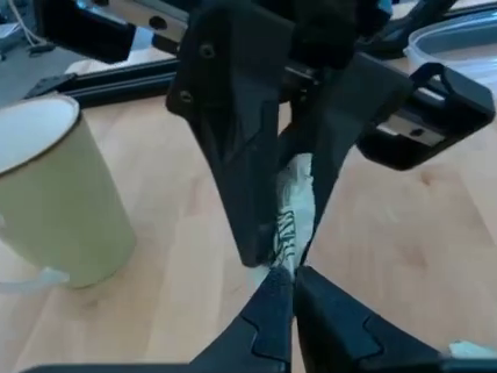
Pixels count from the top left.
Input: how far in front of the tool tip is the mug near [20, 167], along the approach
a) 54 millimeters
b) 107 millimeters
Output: b
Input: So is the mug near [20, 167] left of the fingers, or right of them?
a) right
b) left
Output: b
